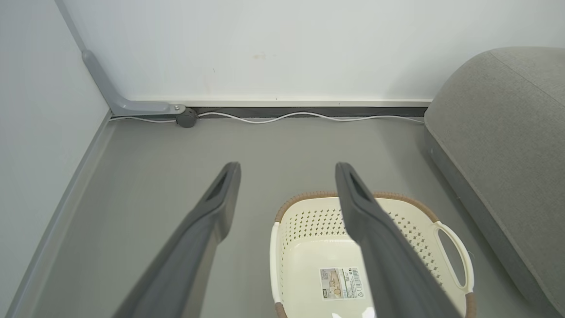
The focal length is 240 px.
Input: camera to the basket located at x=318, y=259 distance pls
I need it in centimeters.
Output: Maybe 46 centimeters.
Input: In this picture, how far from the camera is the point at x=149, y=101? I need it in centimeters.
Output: The depth is 67 centimeters.
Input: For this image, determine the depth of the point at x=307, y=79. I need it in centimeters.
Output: The depth is 66 centimeters.
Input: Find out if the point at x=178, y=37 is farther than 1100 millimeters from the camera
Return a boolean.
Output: false
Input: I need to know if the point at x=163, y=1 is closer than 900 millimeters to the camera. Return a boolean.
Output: true
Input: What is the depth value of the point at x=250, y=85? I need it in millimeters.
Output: Estimated at 670 millimeters.
